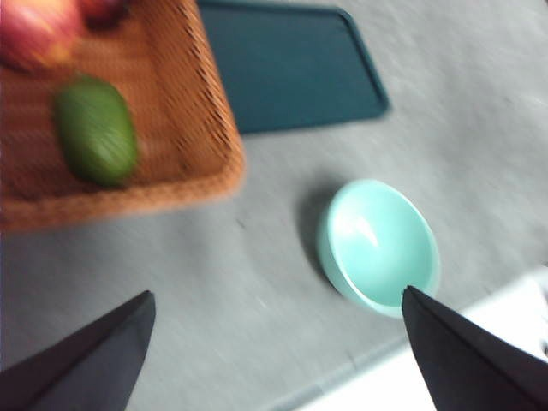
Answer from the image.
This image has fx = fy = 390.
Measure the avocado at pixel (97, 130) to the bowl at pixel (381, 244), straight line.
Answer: 0.291 m.
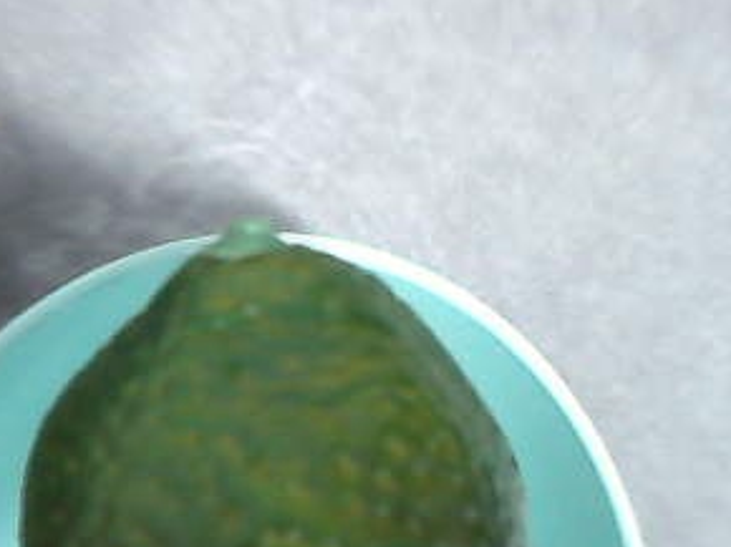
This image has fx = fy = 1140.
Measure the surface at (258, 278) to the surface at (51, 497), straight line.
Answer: 0.030 m.
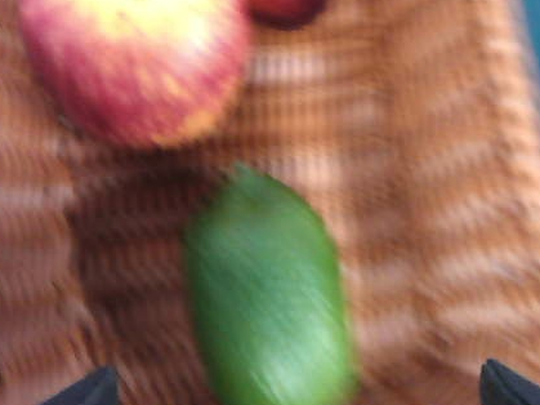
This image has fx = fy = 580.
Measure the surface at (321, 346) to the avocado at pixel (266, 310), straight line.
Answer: 0.020 m.
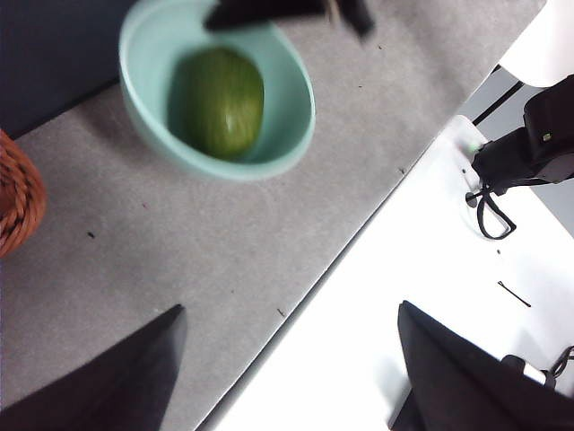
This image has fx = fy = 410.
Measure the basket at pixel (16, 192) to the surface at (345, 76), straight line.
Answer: 0.345 m.
